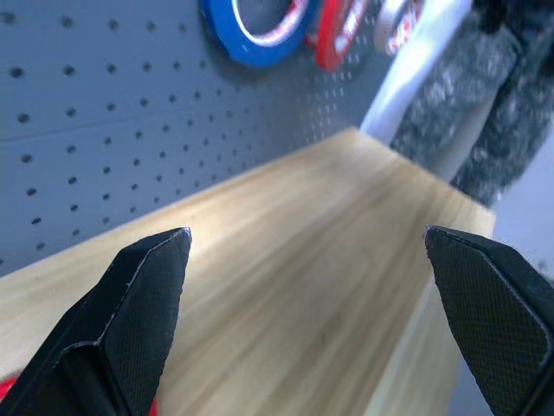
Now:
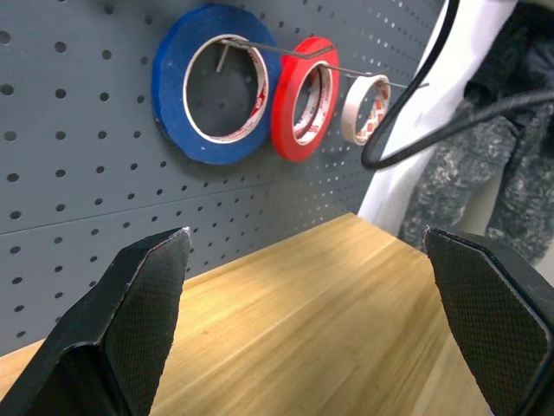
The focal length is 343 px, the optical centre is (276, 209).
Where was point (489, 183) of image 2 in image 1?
[482, 103]
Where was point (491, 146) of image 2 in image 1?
[490, 64]
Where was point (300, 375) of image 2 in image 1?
[325, 273]
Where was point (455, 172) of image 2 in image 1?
[451, 90]
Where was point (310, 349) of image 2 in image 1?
[330, 251]
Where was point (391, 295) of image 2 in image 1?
[396, 206]
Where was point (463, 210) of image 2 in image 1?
[453, 130]
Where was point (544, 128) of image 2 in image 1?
[548, 46]
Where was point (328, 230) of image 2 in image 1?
[334, 143]
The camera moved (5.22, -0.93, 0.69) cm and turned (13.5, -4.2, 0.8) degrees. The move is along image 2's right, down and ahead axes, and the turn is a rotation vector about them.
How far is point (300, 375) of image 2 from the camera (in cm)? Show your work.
In image 1: (325, 273)
Lens distortion: small
Corrected for the turn = (325, 273) rotated by (-13.5, 4.2, -0.8) degrees = (357, 363)
Disparity in x = 357 - 300 = 57 px
Pixels from centre = 357 - 276 = 81 px
Depth = (focal length * move right - pixels from centre * move ahead) / disparity = (343 * 5.22 - 81 * 0.69) / 57 = (1790.46 - 55.89) / 57 = 1734.57 / 57 = 30.4 cm
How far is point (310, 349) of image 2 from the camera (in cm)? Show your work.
In image 1: (330, 251)
Lens distortion: small
Corrected for the turn = (330, 251) rotated by (-13.5, 4.2, -0.8) degrees = (362, 337)
Disparity in x = 362 - 310 = 52 px
Pixels from centre = 362 - 276 = 86 px
Depth = (focal length * move right - pixels from centre * move ahead) / disparity = (343 * 5.22 - 86 * 0.69) / 52 = (1790.46 - 59.34) / 52 = 1731.12 / 52 = 33.3 cm
